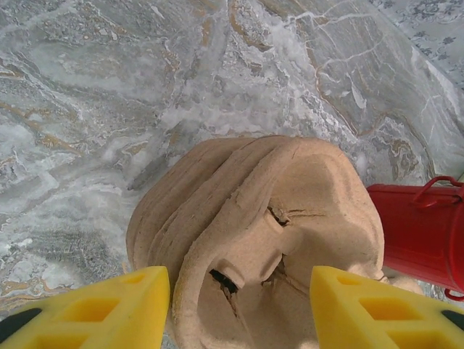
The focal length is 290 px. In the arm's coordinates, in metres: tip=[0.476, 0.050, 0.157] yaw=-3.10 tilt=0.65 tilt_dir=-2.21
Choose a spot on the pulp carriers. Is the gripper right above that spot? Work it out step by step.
Pulp carriers: at (268, 241)
Where the gripper would land: (162, 228)
Offset right in the image ≈ 0.041 m
Offset up in the image ≈ 0.002 m
Image right, in the arm's axes = (cos(yaw), sin(yaw)) = (cos(-3.10), sin(-3.10)) = (-0.999, -0.042)
Image up, in the arm's axes = (-sin(yaw), cos(yaw)) = (0.042, -0.999)
Move = offset right × image right + offset up × image up = 0.041 × (-0.999, -0.042) + 0.002 × (0.042, -0.999) = (-0.041, -0.004) m
Goal = tip + move = (0.476, 0.050) + (-0.041, -0.004) = (0.435, 0.046) m
Distance to move = √((-0.041)² + (-0.004)²) = 0.041 m
Lined up (within 0.02 m)? 0.041 ≥ 0.02, so no
